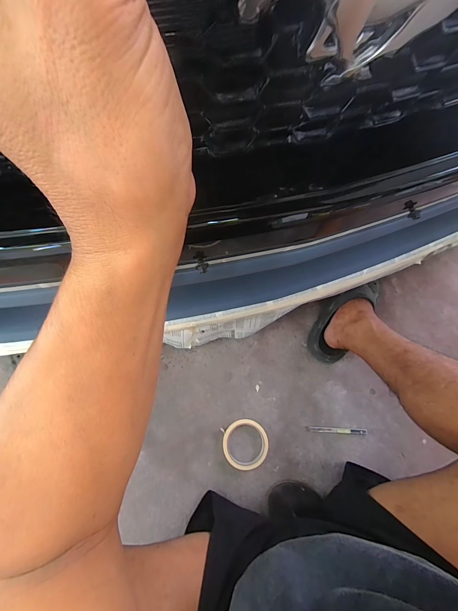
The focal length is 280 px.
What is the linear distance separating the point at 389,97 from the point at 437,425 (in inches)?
17.94

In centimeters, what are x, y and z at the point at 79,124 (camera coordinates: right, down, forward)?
(-4.1, -4.9, 7.6)

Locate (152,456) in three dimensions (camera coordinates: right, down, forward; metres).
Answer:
(-0.164, 0.322, 0.593)

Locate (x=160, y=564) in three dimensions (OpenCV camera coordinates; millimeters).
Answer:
(-92, 351, 378)

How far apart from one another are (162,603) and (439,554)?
0.358 meters

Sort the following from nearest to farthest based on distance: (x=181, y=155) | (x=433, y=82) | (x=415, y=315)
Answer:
1. (x=181, y=155)
2. (x=433, y=82)
3. (x=415, y=315)

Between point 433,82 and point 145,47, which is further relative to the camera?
point 433,82

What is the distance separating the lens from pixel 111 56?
69 mm

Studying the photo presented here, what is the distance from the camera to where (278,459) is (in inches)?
23.96

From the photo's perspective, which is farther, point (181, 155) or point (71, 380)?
point (71, 380)

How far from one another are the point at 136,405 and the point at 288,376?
559 mm

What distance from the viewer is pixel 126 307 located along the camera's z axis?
0.117 m

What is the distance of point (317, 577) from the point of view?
0.304 metres

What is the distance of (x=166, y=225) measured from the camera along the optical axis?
4.11 inches

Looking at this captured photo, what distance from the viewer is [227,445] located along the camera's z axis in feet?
1.973

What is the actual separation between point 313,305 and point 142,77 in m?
0.700

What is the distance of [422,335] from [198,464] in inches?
24.91

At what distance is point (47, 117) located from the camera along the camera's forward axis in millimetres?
75

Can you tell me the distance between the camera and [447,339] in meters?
0.712

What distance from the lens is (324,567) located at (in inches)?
12.21

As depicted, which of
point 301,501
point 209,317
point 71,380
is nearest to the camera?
point 71,380

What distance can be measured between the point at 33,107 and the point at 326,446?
0.707 meters

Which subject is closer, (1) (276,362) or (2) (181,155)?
(2) (181,155)
